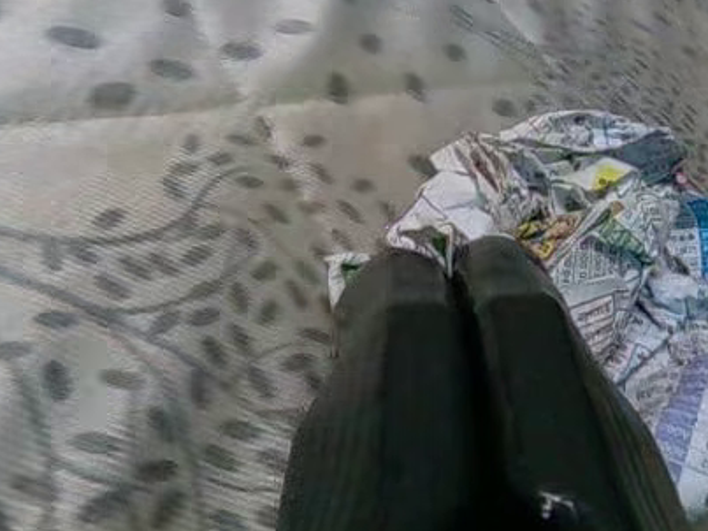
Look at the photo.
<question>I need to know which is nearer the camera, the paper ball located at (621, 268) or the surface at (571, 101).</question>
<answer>paper ball located at (621, 268)</answer>
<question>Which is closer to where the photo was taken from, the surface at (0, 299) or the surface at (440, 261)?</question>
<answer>surface at (0, 299)</answer>
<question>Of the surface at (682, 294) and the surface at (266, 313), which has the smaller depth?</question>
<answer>surface at (266, 313)</answer>
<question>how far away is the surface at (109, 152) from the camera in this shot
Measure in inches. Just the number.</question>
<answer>4.4</answer>
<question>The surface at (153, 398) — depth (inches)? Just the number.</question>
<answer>3.7</answer>
